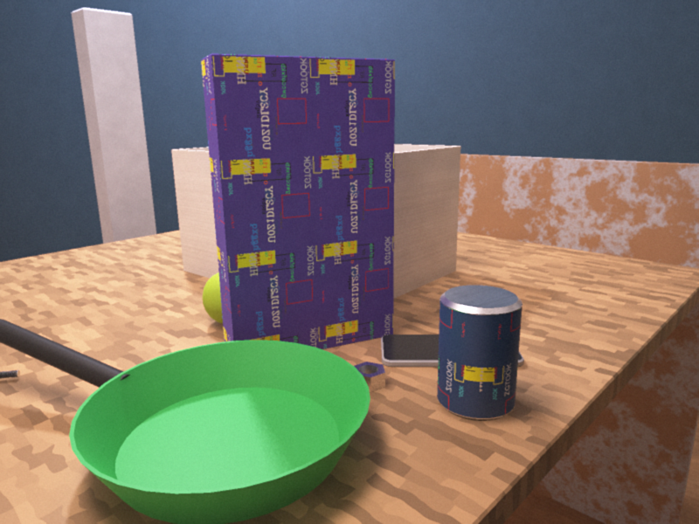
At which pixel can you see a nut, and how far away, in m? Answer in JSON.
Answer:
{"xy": [372, 375], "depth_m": 0.549}

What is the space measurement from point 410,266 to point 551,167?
1.491ft

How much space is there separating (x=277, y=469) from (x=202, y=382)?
0.516 ft

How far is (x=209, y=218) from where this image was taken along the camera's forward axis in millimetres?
911

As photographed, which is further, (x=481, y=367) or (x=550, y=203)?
(x=550, y=203)

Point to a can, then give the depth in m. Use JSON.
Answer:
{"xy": [478, 351], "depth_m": 0.473}

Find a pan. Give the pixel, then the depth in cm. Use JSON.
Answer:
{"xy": [211, 424], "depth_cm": 48.8}

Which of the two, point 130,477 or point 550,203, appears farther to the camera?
point 550,203

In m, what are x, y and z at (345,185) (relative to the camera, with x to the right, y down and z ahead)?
(-0.004, -0.087, 0.613)

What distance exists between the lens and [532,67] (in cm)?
243.4

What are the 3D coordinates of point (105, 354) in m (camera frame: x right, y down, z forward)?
(-0.294, 0.111, 0.648)

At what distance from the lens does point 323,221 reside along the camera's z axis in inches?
24.08

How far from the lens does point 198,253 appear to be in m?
0.95

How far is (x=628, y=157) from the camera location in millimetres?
2464

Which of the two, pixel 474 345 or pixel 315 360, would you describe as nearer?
pixel 474 345

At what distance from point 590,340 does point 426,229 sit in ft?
1.00

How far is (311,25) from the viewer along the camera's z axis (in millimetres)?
2550

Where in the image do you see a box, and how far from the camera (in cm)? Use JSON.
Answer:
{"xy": [302, 196], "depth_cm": 59.4}

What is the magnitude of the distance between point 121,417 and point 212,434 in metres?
0.08

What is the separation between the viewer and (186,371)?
0.54 m

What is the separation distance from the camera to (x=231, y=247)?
1.883 ft
